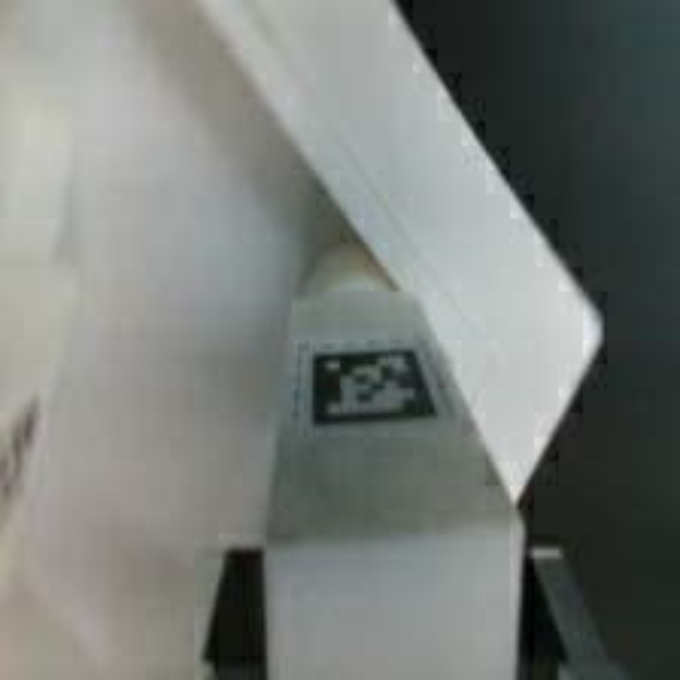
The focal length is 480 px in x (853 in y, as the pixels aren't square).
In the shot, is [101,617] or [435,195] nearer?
[435,195]

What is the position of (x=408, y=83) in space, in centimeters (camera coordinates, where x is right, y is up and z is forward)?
(1.5, 3.3, 11.1)

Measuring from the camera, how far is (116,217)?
0.140 m

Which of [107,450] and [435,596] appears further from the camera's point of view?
[107,450]

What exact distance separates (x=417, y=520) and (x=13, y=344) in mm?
109

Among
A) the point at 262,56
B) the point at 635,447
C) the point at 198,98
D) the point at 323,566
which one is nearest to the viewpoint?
the point at 323,566

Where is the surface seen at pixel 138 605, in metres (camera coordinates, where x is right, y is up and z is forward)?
(-0.070, -0.051, 0.162)

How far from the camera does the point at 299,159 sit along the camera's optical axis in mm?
138

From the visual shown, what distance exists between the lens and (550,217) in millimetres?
145

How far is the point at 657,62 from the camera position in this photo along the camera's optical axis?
0.137 m

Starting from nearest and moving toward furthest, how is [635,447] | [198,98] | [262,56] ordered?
[262,56]
[198,98]
[635,447]

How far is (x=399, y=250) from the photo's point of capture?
0.117m

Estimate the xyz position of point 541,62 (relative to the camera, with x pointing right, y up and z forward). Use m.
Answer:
(0.056, 0.044, 0.137)

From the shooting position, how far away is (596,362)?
0.501 ft

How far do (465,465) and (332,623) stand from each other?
24 millimetres

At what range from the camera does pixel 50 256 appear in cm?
13.1

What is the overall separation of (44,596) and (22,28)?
102 millimetres

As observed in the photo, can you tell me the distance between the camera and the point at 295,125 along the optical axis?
0.367 feet

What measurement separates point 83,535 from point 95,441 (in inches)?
0.79

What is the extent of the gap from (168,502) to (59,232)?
57 millimetres

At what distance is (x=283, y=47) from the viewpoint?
0.357ft

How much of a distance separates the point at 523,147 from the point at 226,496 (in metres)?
0.110

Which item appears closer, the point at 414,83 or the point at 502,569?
the point at 502,569
